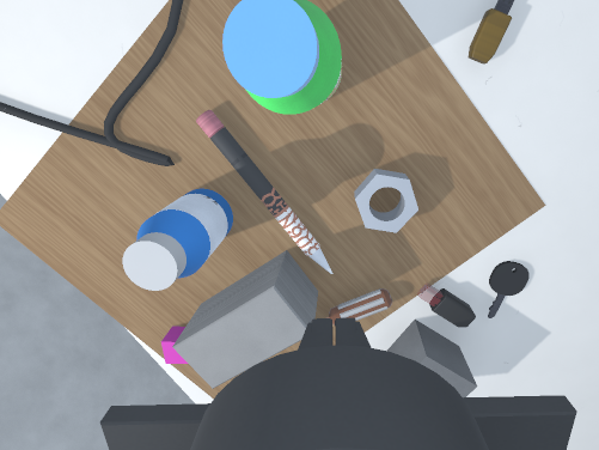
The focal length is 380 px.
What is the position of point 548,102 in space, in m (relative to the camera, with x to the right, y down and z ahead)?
(0.165, -0.081, 0.243)

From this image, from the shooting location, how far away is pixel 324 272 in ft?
0.986

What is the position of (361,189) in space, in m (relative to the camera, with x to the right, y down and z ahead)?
(0.043, -0.024, 0.259)

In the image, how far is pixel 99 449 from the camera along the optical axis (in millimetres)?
603

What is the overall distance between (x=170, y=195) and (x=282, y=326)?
0.429 feet

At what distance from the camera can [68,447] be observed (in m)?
0.569

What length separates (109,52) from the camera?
26.5cm

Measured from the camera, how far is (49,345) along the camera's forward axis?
0.627m

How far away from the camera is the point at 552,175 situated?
25.7 centimetres

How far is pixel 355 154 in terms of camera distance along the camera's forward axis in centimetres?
26.8

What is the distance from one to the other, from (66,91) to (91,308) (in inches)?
22.17

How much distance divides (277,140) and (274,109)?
10.5cm

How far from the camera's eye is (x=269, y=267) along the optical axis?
0.284 m

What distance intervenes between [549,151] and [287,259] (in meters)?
0.200
